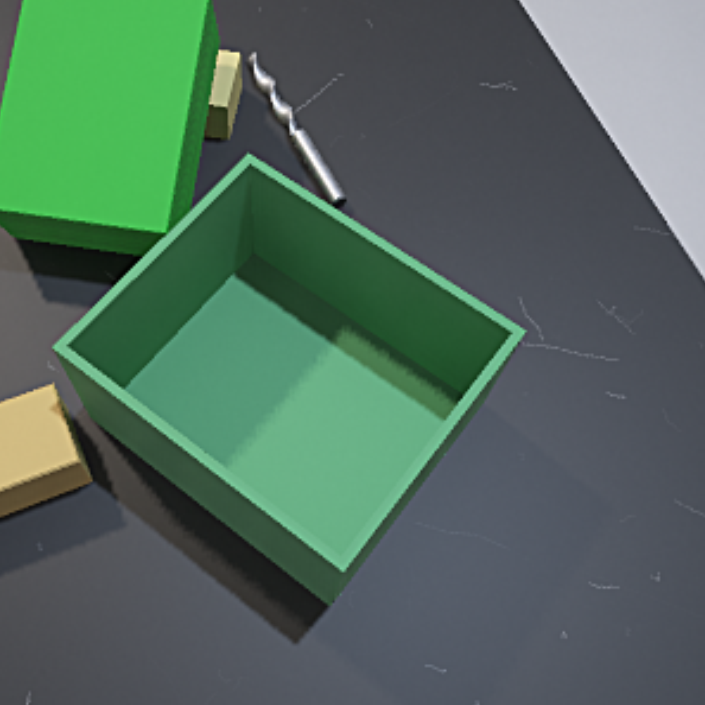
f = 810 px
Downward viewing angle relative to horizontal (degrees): 62
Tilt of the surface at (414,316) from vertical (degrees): 0
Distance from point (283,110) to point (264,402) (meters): 0.145
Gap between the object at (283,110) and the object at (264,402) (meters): 0.036
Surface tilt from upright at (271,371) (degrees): 90
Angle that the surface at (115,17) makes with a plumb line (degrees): 73
